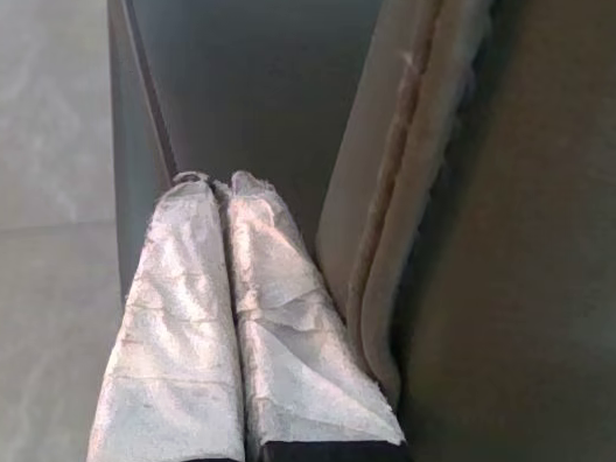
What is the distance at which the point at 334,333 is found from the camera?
103mm

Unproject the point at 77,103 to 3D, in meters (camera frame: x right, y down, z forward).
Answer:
(-0.375, -0.210, 1.192)

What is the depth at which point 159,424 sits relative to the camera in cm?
8.6

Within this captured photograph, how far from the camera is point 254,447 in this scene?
0.087 m

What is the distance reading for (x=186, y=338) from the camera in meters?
0.098

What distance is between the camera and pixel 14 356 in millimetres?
857

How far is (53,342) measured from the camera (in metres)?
0.879

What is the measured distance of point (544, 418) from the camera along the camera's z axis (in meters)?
0.119

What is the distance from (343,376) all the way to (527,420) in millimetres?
37

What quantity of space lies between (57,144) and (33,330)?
35.3 cm

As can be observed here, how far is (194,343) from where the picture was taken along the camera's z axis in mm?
97

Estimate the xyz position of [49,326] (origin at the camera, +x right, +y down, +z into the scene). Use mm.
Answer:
(-318, 118, 894)

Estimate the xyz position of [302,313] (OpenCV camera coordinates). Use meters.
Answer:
(-0.001, 0.011, 0.104)

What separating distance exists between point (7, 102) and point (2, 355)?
1.632 ft

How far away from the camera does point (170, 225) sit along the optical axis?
4.75 inches
